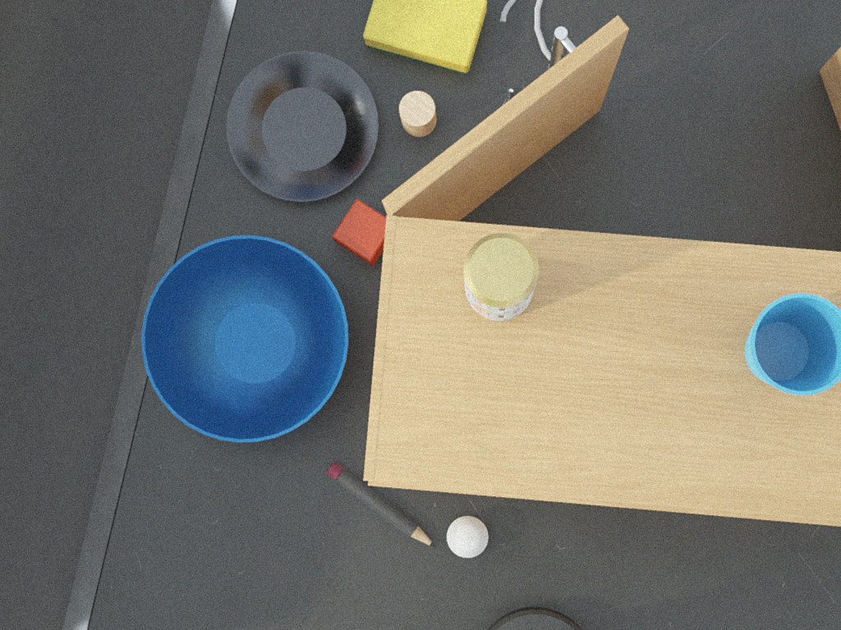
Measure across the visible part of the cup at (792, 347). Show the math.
Real size: about 7.3 cm
Opposite edges: (792, 294), (792, 394)
Size in the image = 394 - 294 = 100 px
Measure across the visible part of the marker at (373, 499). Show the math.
Real size: about 12.9 cm
Opposite edges: (329, 466), (435, 547)
Size in the image = sqrt((435 - 329)^2 + (547 - 466)^2) = 133 px
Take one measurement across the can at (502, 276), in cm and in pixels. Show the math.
Real size: about 5.2 cm
Opposite edges: (464, 276), (538, 276)
Size in the image = 538 - 464 = 74 px
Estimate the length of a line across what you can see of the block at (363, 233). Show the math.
Real size: about 4.6 cm
Opposite edges: (351, 252), (377, 212)
Size in the image = sqrt((377 - 351)^2 + (252 - 212)^2) = 48 px
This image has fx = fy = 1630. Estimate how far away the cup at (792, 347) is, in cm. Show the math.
Distance = focal length * real size / size in the image = 1630 * 7.3 / 100 = 119.0 cm
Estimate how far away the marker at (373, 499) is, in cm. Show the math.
Distance = focal length * real size / size in the image = 1630 * 12.9 / 133 = 158.1 cm
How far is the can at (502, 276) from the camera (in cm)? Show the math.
Distance = focal length * real size / size in the image = 1630 * 5.2 / 74 = 114.5 cm
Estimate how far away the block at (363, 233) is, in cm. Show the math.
Distance = focal length * real size / size in the image = 1630 * 4.6 / 48 = 156.2 cm
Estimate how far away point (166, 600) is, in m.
1.592
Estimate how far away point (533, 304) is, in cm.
127.7
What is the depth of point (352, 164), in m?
1.604
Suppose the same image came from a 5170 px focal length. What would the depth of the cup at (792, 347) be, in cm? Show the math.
Distance = focal length * real size / size in the image = 5170 * 7.3 / 100 = 377.4 cm
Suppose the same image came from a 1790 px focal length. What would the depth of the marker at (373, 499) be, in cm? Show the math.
Distance = focal length * real size / size in the image = 1790 * 12.9 / 133 = 173.6 cm
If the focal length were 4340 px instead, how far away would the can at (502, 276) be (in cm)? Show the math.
Distance = focal length * real size / size in the image = 4340 * 5.2 / 74 = 305.0 cm
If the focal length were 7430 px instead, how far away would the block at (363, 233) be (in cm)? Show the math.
Distance = focal length * real size / size in the image = 7430 * 4.6 / 48 = 712.0 cm
